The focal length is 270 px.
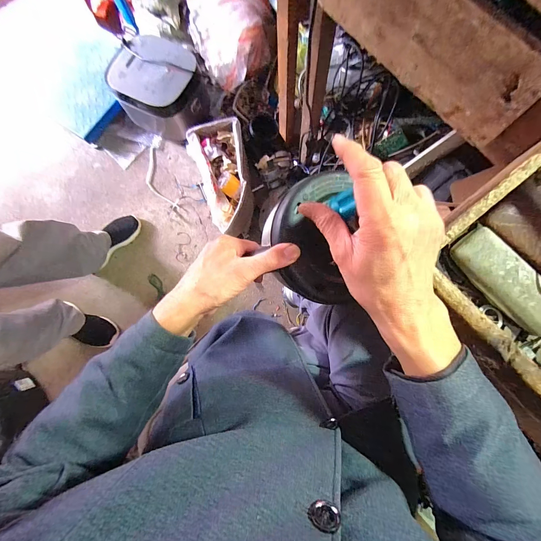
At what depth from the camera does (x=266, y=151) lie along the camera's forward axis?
3.662 ft

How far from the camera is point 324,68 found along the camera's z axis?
2.135 feet

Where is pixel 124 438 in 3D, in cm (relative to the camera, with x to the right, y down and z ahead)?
(-14.9, 17.1, 27.5)

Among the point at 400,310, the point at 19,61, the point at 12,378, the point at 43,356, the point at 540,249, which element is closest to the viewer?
the point at 400,310

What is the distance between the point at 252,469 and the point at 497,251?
1.192 feet

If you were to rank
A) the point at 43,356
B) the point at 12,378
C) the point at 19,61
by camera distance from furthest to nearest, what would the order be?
the point at 19,61, the point at 43,356, the point at 12,378

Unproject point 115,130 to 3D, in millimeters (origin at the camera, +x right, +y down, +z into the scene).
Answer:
(-697, -629, 1214)

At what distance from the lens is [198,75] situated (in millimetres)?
950

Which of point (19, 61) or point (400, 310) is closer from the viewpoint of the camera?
point (400, 310)

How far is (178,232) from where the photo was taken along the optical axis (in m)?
1.080

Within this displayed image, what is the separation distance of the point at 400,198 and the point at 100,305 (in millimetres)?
1109

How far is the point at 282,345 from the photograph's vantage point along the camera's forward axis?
0.469 metres

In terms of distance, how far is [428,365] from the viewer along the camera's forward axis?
0.733ft

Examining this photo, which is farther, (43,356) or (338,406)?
(43,356)

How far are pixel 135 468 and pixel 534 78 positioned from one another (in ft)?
1.778

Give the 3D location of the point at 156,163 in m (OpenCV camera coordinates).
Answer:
(-0.479, -0.449, 1.134)

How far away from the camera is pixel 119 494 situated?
0.562 feet

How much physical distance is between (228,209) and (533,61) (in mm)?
792

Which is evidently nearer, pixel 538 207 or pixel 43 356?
pixel 538 207

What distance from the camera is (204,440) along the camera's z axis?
8.65 inches

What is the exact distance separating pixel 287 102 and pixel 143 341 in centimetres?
84.9

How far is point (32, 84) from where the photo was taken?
139.3 cm

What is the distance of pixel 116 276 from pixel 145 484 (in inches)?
40.08
